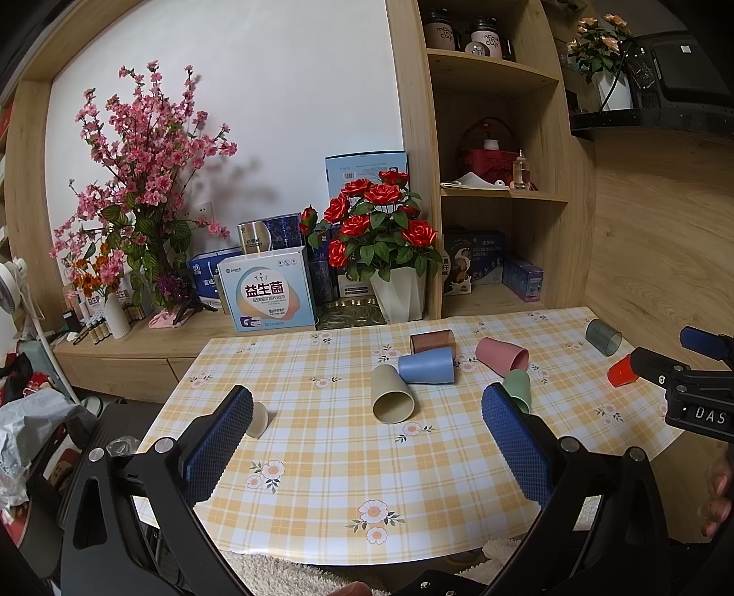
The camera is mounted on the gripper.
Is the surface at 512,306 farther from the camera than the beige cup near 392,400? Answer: yep
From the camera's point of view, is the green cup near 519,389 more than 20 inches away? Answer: nope
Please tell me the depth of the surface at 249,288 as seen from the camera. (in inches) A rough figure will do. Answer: 32
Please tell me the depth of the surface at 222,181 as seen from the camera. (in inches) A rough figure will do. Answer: 37
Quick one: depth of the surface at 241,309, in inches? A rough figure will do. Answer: 33
